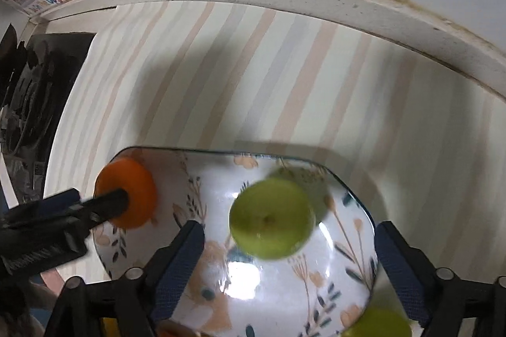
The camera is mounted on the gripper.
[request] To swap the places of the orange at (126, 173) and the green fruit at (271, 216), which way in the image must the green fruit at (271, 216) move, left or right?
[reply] left
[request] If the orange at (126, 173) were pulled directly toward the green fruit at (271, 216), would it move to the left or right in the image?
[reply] right
